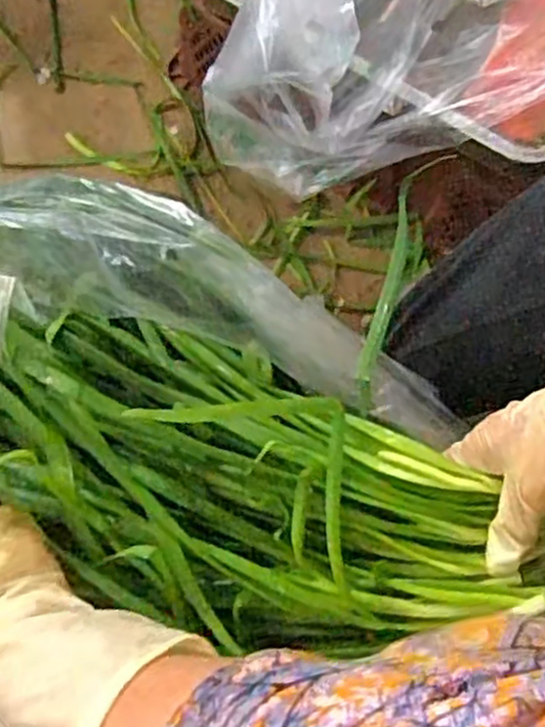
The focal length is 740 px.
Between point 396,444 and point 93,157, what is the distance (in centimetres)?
54.2

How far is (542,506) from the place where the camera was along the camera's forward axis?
363mm

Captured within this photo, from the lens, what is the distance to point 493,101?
50.6 cm

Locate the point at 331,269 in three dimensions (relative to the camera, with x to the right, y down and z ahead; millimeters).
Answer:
(64, -101, 752)

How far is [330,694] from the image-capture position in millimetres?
258

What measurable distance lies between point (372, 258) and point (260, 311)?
354 mm

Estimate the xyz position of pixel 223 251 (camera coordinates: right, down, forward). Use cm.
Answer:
(-2.7, -6.8, 43.6)

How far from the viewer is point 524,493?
36.6 centimetres

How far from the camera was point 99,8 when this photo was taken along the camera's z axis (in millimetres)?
846

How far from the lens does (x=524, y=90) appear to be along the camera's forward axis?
19.78 inches

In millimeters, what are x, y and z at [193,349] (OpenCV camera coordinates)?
(-42, -11, 429)

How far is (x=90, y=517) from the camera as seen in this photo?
1.311 feet

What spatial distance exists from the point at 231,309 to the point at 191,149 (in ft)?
1.44

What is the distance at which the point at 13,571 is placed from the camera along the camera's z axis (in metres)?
0.37

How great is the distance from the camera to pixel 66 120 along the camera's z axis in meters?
0.82
